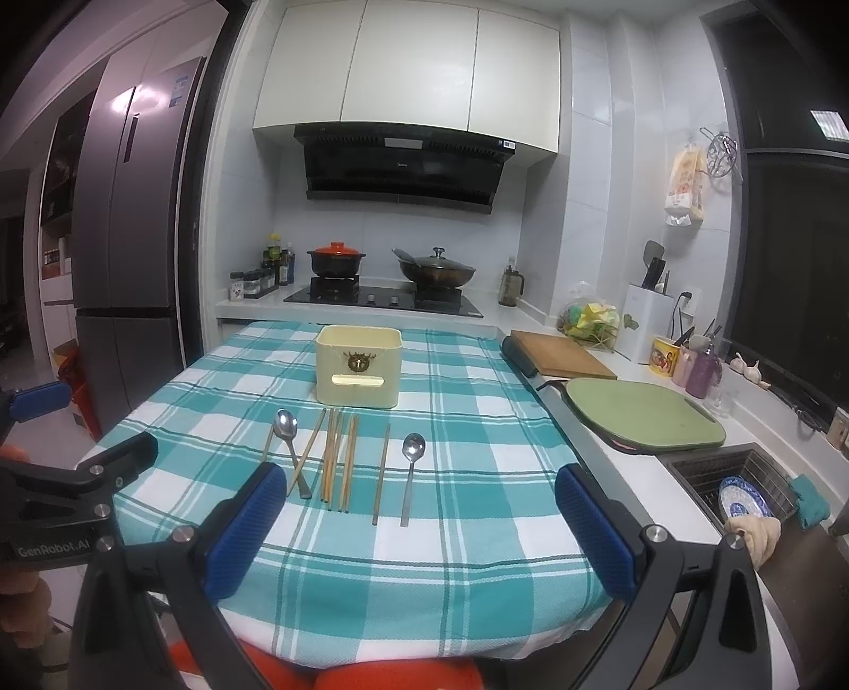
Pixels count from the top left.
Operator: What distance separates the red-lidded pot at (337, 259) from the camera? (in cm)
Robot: 122.2 cm.
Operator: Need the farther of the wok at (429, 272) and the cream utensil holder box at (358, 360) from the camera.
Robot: The wok.
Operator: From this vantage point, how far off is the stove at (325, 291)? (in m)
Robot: 1.279 m.
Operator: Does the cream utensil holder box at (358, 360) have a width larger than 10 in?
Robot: No.
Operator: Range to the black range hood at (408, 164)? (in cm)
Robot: 122.3 cm.
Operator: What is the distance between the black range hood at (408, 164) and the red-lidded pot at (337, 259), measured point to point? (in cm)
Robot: 53.3 cm.
